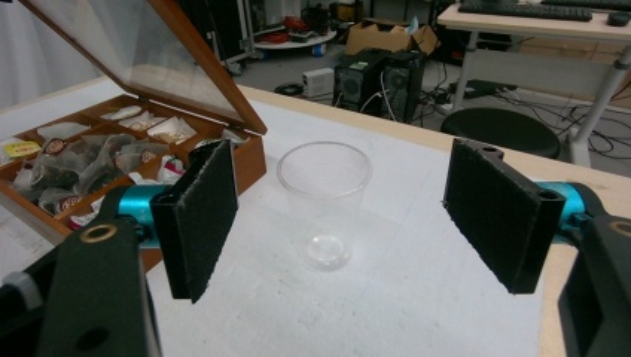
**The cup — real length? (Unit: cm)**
9.9 centimeters

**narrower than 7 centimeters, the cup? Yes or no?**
Yes

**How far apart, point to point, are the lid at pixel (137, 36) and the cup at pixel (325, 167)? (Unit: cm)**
21.8 centimeters

